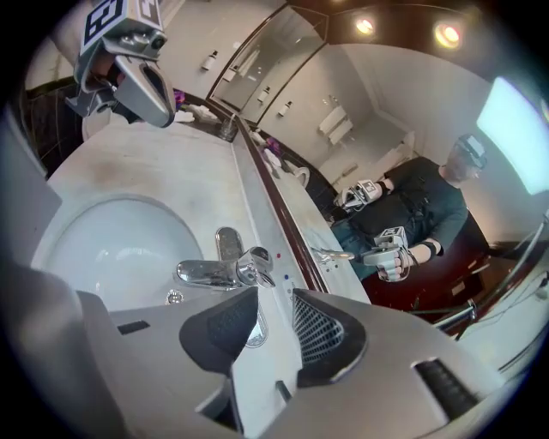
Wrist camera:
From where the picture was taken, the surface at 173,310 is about 5.3 cm away.
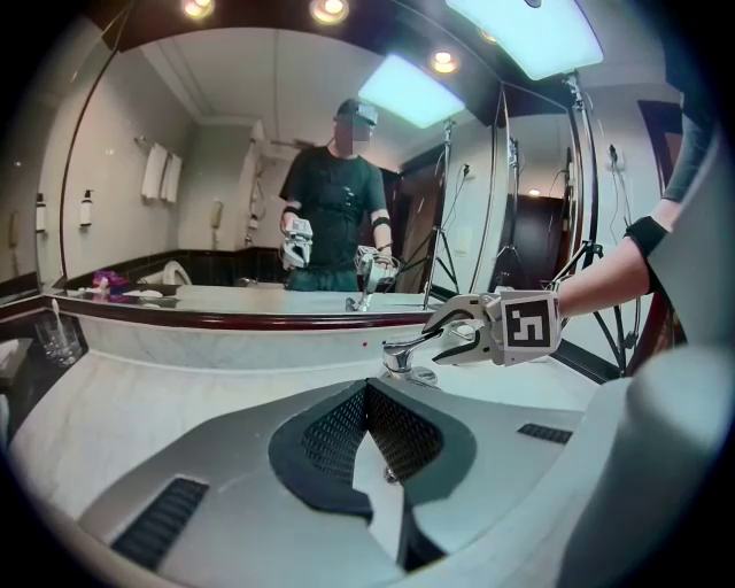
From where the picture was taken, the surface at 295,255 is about 58.4 cm away.
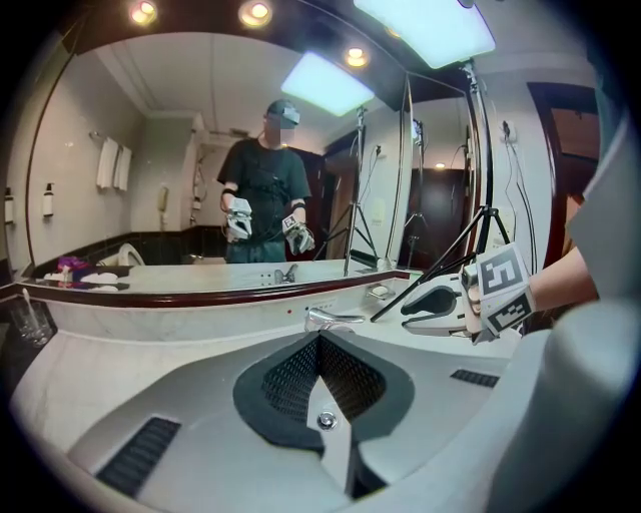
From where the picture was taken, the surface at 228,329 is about 31.2 cm away.
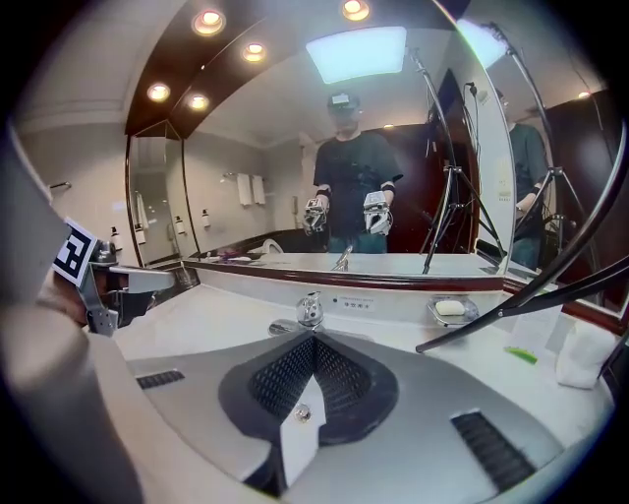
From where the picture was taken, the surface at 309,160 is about 172.5 cm away.
